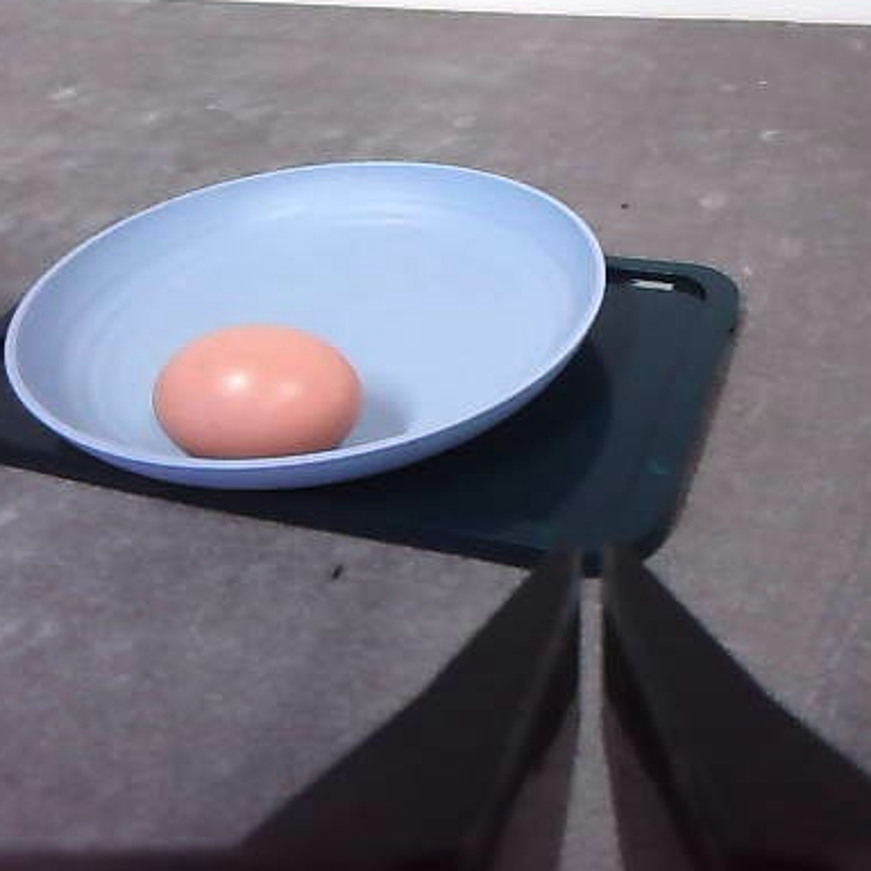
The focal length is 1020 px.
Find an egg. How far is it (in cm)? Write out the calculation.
Location: (246, 391)
Opposite edges: (155, 391), (361, 391)
Span in pixels = 361 − 155 = 206 px
Physical span ≈ 5.7 cm
Distance = focal length × physical span / span in pixels = 1020 × 5.7 / 206 = 28.2 cm
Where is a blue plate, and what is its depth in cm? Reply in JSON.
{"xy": [447, 277], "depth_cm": 39.8}
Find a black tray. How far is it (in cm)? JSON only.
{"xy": [584, 470], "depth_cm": 31.0}
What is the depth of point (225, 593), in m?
0.280
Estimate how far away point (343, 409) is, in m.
0.296
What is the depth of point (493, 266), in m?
0.398
